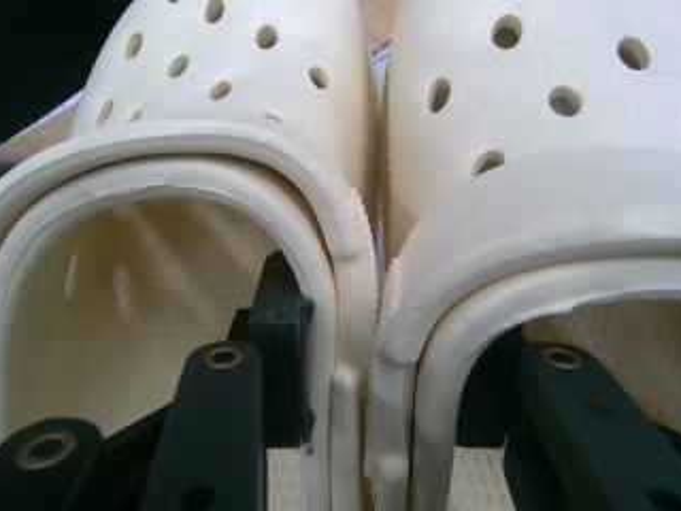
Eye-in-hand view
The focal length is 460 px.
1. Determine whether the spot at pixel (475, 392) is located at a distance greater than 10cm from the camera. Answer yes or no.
no
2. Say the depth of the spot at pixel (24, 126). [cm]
114.2cm
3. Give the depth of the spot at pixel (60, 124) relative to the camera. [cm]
49.3cm
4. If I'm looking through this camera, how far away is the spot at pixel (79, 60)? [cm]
115.2cm
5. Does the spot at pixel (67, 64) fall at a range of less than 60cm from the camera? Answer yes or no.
no
